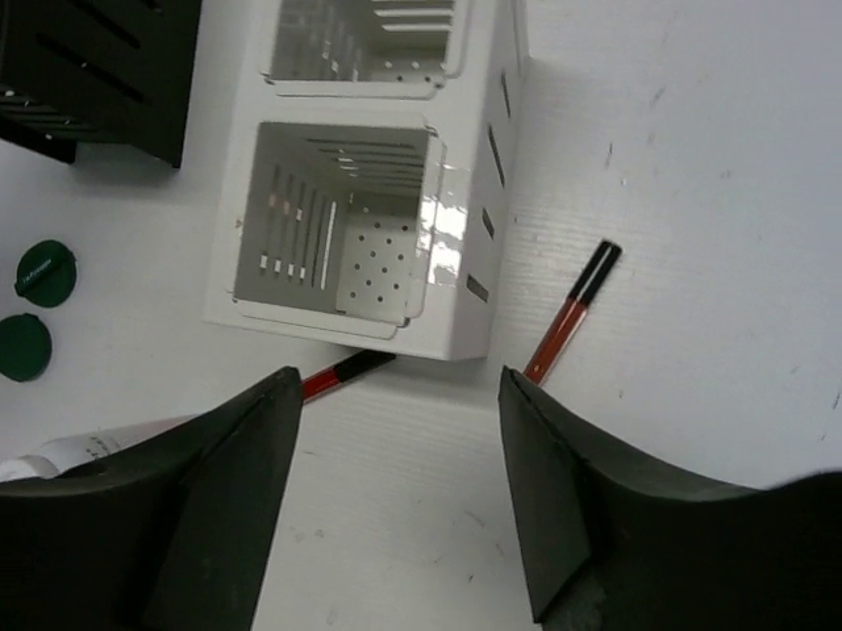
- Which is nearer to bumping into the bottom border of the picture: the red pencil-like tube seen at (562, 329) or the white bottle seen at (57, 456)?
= the white bottle
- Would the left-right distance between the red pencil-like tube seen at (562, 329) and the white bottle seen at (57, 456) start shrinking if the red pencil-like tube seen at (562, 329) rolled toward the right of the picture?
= no
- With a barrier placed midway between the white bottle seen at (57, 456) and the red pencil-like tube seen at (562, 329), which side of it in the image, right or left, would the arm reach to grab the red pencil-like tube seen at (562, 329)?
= right
